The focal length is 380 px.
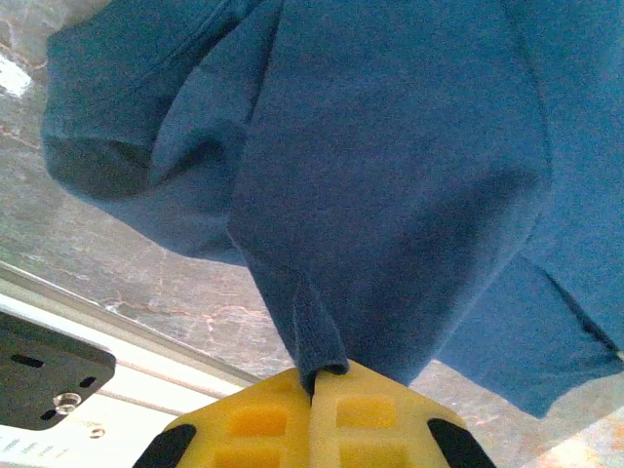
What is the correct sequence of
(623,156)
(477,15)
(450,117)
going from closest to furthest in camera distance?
(477,15) → (450,117) → (623,156)

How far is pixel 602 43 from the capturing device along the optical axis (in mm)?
192

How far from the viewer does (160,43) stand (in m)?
0.134

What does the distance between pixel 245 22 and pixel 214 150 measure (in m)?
0.049

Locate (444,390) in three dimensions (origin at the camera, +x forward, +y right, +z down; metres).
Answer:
(0.397, 0.143, 0.162)

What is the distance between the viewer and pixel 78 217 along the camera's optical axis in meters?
0.169

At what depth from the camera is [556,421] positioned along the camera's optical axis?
23.41 inches

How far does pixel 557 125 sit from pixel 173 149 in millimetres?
211

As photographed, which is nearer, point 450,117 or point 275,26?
point 275,26

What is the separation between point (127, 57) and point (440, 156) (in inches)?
5.89

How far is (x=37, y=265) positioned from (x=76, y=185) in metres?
0.059

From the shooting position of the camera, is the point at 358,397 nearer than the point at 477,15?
Yes

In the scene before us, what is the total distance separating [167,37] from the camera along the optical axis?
13.4 cm

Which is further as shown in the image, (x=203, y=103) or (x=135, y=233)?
(x=135, y=233)

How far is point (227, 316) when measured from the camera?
0.773 feet

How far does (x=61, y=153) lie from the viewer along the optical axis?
0.465 ft

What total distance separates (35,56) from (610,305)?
463 millimetres

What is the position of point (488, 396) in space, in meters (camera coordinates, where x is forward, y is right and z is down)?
(0.445, 0.213, 0.189)

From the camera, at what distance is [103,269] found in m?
0.189

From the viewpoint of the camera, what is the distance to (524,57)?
0.628 feet

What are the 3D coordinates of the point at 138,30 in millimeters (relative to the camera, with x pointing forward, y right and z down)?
(131, -58, -71)

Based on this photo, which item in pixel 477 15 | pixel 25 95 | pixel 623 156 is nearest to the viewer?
pixel 25 95

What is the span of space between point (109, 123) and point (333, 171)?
0.095 meters
